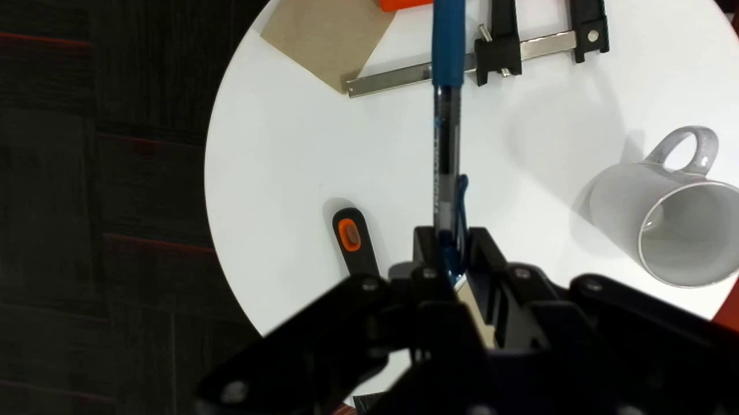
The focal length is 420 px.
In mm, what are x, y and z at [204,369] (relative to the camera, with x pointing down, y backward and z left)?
(555, -1461, 582)

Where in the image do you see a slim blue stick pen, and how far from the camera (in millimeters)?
(447, 130), 145 millimeters

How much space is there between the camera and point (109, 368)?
1503 millimetres

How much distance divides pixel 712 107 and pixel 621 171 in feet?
0.382

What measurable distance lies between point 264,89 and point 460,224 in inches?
14.22

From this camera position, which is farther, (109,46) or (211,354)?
(211,354)

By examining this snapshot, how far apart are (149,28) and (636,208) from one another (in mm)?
1260

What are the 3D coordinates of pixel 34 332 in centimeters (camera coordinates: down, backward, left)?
(43.4, -149.1, 118.8)

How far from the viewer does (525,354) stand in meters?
0.096

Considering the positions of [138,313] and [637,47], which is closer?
[637,47]

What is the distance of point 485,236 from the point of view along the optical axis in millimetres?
157

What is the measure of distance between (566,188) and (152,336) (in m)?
1.451

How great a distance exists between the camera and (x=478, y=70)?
414mm

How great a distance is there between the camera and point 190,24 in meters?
1.148

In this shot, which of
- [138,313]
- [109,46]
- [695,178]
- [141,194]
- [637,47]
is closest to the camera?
[695,178]

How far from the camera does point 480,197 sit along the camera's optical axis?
18.33 inches

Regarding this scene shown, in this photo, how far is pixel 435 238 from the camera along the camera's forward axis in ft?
0.510

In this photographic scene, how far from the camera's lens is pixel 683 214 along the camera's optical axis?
0.401 metres
